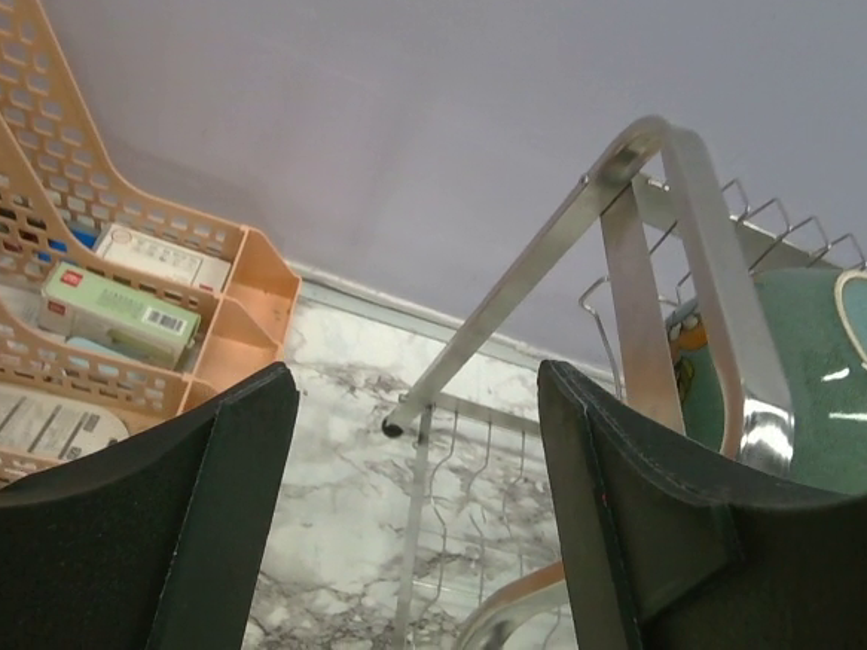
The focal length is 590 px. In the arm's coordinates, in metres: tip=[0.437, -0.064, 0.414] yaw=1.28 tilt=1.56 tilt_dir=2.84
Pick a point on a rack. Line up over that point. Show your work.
Rack: pixel (733, 240)
Going straight down, the gripper lands at: (211, 634)
Offset right in the picture ≈ 0.119 m
Offset up in the picture ≈ 0.075 m
Picture right, in the arm's axes = (cos(yaw), sin(yaw)) = (cos(1.28), sin(1.28)) = (0.287, 0.958)
Picture up, in the arm's axes = (-sin(yaw), cos(yaw)) = (-0.958, 0.287)
Move = offset right * picture right + offset up * picture up = 0.119 * (0.287, 0.958) + 0.075 * (-0.958, 0.287) = (-0.038, 0.136) m
Target = tip + move = (0.437, -0.064) + (-0.038, 0.136) = (0.399, 0.072) m
Length of the move = sqrt((-0.038)^2 + 0.136^2) = 0.141 m
Lined up already (within 0.02 m)? 0.141 >= 0.02, so no
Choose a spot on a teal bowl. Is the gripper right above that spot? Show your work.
Teal bowl: pixel (840, 323)
Going straight down, the gripper lands at: (211, 634)
Offset right in the picture ≈ 0.177 m
Offset up in the picture ≈ 0.058 m
Picture right, in the arm's axes = (cos(yaw), sin(yaw)) = (cos(1.28), sin(1.28)) = (0.287, 0.958)
Picture up, in the arm's axes = (-sin(yaw), cos(yaw)) = (-0.958, 0.287)
Move = offset right * picture right + offset up * picture up = 0.177 * (0.287, 0.958) + 0.058 * (-0.958, 0.287) = (-0.005, 0.186) m
Target = tip + move = (0.437, -0.064) + (-0.005, 0.186) = (0.432, 0.122) m
Length of the move = sqrt((-0.005)^2 + 0.186^2) = 0.186 m
Lined up (within 0.02 m)? 0.186 >= 0.02, so no
